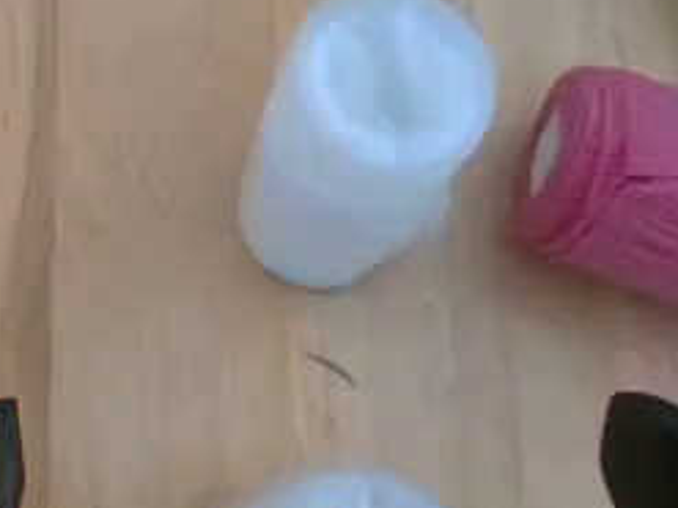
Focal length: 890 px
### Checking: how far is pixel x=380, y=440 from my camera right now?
17.0 cm, roughly.

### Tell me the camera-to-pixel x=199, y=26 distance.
Maybe 18.8 cm.

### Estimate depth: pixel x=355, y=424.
That's 16.9 cm.

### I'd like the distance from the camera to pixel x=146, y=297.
It's roughly 16.7 cm from the lens.

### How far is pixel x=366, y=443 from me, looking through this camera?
Close to 16.9 cm.

